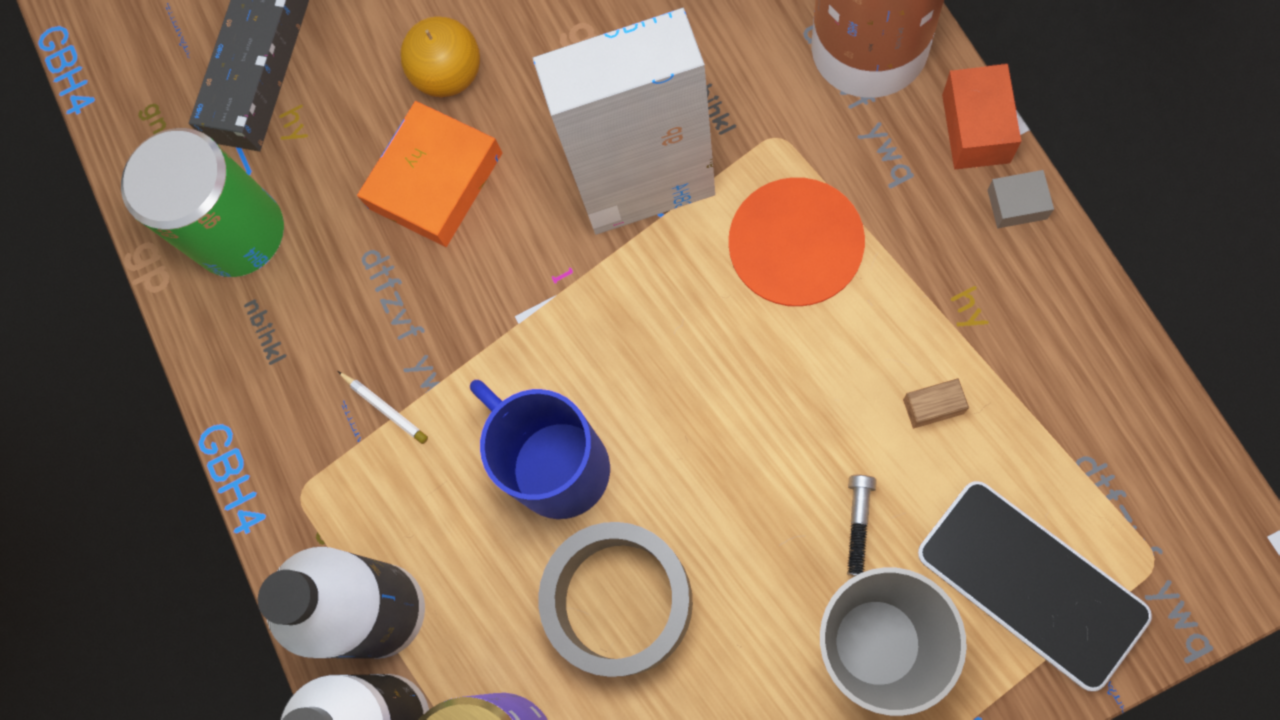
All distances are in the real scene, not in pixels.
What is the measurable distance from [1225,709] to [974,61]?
1.079 meters

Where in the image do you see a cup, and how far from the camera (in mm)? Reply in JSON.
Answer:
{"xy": [893, 641], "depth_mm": 765}

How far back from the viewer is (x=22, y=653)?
1.701m

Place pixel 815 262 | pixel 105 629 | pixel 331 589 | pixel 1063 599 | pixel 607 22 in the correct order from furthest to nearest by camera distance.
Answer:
1. pixel 105 629
2. pixel 607 22
3. pixel 815 262
4. pixel 1063 599
5. pixel 331 589

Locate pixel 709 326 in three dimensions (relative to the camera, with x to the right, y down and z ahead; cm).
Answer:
(5.0, -2.4, 83.5)

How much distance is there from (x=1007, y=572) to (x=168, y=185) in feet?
2.023

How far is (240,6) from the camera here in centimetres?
90.3

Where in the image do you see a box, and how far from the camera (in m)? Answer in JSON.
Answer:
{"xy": [430, 173], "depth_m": 0.860}

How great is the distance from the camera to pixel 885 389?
0.812 metres

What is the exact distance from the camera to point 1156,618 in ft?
2.492

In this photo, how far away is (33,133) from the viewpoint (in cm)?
192.0

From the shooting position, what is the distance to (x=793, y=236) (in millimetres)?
842

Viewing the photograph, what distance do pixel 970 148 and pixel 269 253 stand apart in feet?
1.699

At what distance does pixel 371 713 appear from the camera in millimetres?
685

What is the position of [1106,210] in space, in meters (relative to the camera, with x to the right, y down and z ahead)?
(0.687, -0.220, 1.712)

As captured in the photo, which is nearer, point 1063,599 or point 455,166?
point 1063,599

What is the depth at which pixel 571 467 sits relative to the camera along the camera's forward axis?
0.815 m

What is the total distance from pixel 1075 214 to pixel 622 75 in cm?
36.4

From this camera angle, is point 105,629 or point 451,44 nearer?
point 451,44
